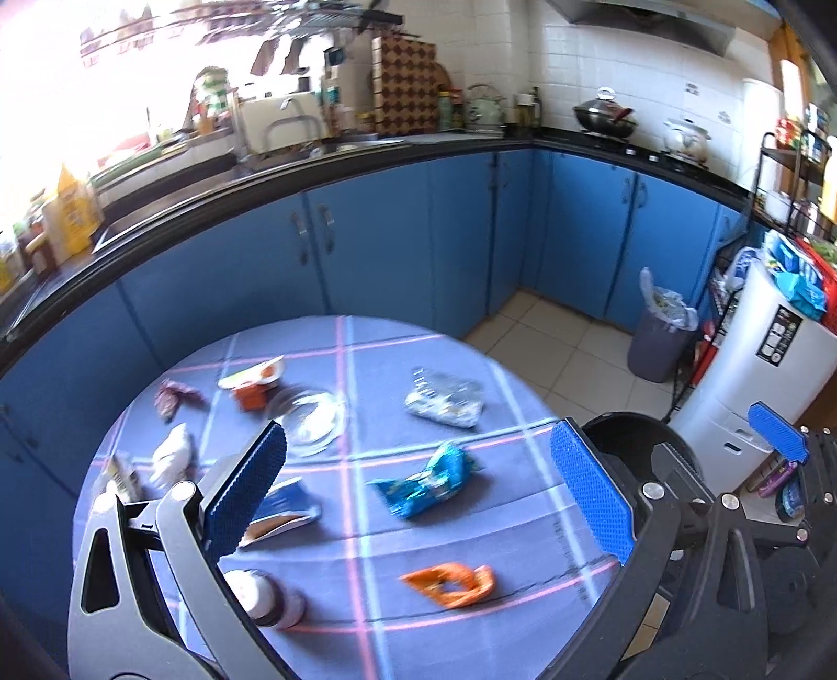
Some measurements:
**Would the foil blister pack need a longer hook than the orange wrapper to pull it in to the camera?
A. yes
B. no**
A

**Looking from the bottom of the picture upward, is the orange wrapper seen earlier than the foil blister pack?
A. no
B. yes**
B

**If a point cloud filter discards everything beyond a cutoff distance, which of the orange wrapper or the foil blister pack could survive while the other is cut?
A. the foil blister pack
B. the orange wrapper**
B

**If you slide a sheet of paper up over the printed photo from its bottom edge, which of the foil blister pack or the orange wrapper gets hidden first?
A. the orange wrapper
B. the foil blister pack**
A

